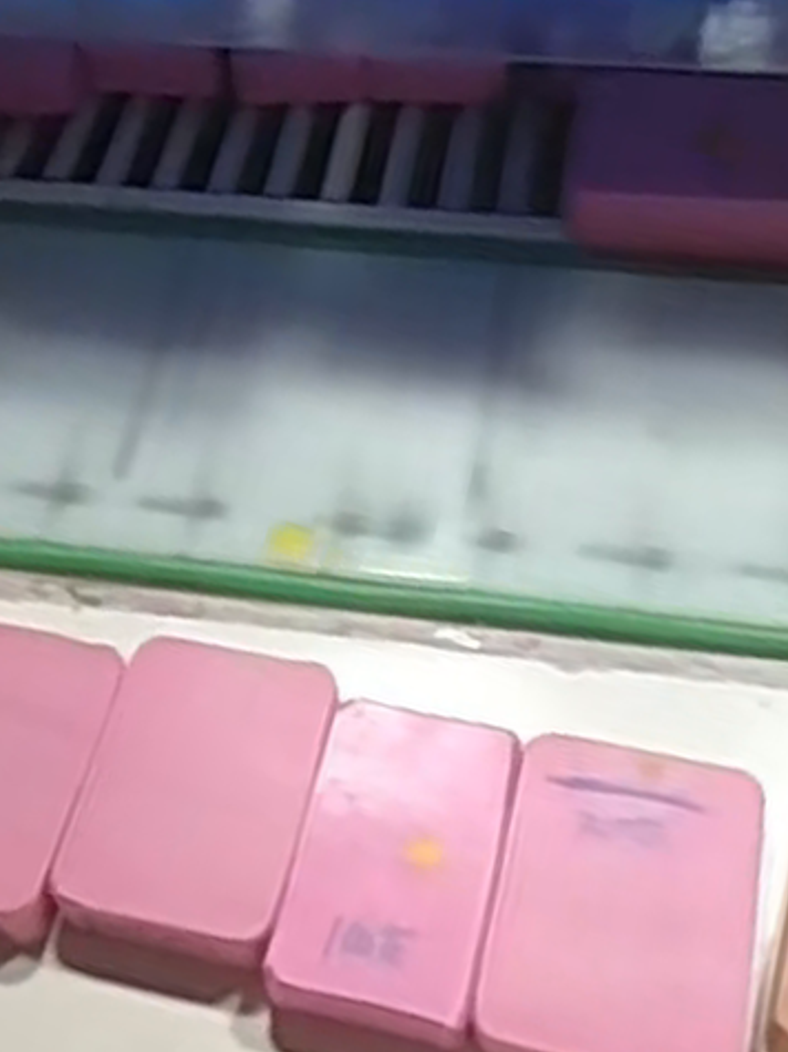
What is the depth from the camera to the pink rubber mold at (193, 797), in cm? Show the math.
Opposite edges: (233, 649), (139, 983)
Actual size parallel to the image plane ~ 8.0 cm
Apparent size = sqrt((233 - 139)**2 + (983 - 649)**2) = 347 px
Focal length ~ 1620 px
Distance = focal length * actual size / apparent size = 1620 * 8.0 / 347 = 37.3 cm
